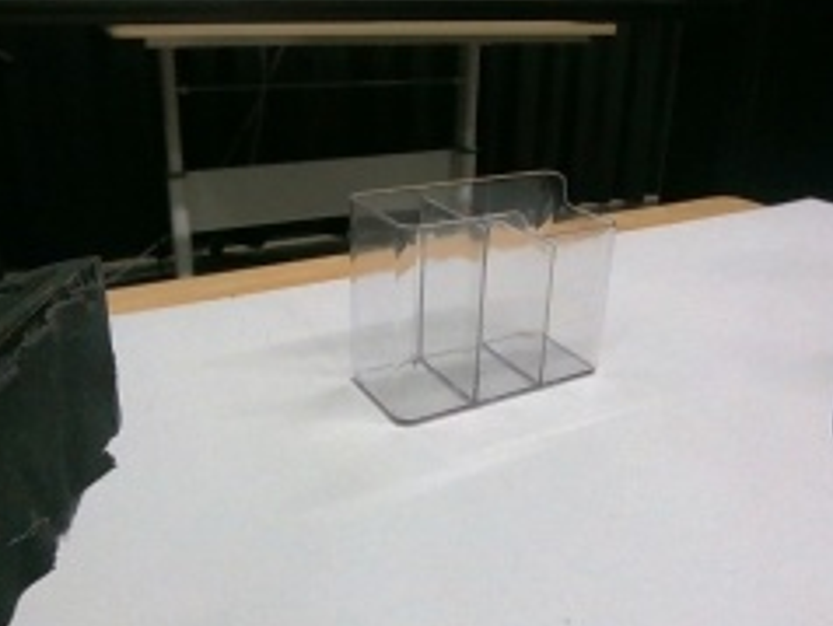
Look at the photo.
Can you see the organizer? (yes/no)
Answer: yes
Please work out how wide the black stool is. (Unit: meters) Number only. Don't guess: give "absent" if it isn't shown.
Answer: absent
